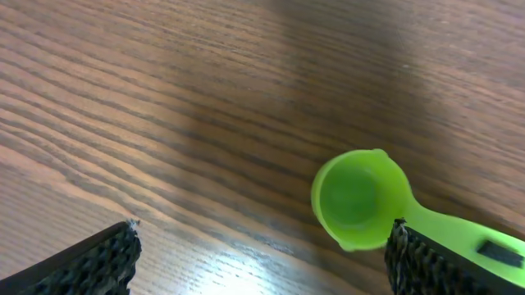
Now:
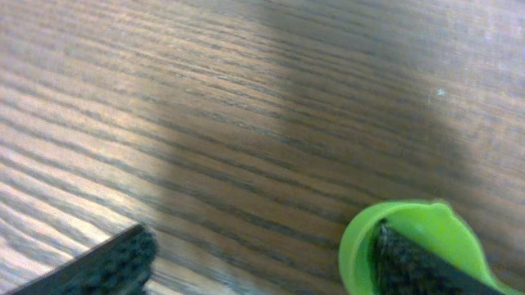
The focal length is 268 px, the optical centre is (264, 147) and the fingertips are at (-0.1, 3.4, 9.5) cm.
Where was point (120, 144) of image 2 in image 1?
[153, 103]
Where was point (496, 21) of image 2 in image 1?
[451, 9]
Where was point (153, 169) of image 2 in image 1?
[180, 123]
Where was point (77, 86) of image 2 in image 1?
[116, 57]
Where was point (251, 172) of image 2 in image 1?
[256, 126]
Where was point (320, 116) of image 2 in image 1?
[311, 83]
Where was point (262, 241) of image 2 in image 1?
[265, 178]
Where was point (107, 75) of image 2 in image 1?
[140, 48]
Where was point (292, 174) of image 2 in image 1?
[288, 127]
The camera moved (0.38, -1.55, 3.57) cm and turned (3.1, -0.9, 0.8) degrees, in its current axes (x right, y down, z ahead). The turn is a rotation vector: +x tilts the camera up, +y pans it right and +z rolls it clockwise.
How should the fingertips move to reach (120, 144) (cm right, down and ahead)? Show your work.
Same point in image 1: (153, 103)
Lens distortion: small
With the camera's turn undone = (153, 103) rotated by (-3.1, 0.9, -0.8) degrees = (158, 120)
Parallax in x = 158 - 120 = 38 px
Pixels from centre = 158 - 264 = -106 px
Depth = (focal length * move right - pixels from centre * move ahead) / parallax = (268 * 0.38 - (-106) * 3.57) / 38 = (101.84 - (-378.42)) / 38 = 480.26 / 38 = 12.6 cm
Right of the camera = (x - centre x) * depth / focal length = (120 - 264) * 12.6 / 268 = -6.8 cm
Down from the camera = (y - centre y) * depth / focal length = (144 - 147) * 12.6 / 268 = -0.1 cm
From the fingertips = (right, down, depth) - fingertips = (-6.8, -0.1, 12.6) - (-0.1, 3.4, 9.5) = (-6.7, -3.5, 3.1) cm
Between the fingers? no
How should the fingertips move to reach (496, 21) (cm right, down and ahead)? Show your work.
Same point in image 1: (451, 9)
Lens distortion: small
With the camera's turn undone = (451, 9) rotated by (-3.1, 0.9, -0.8) degrees = (450, 23)
Parallax in x = 450 - 496 = -46 px
Pixels from centre = 450 - 264 = 186 px
Depth = (focal length * move right - pixels from centre * move ahead) / parallax = (268 * 0.38 - 186 * 3.57) / (-46) = (101.84 - 664.02) / (-46) = -562.18 / (-46) = 12.2 cm
Right of the camera ≈ 10.7 cm
Down from the camera ≈ -5.8 cm
From the fingertips = (right, down, depth) - fingertips = (10.7, -5.8, 12.2) - (-0.1, 3.4, 9.5) = (10.8, -9.2, 2.7) cm
Between the fingers? no
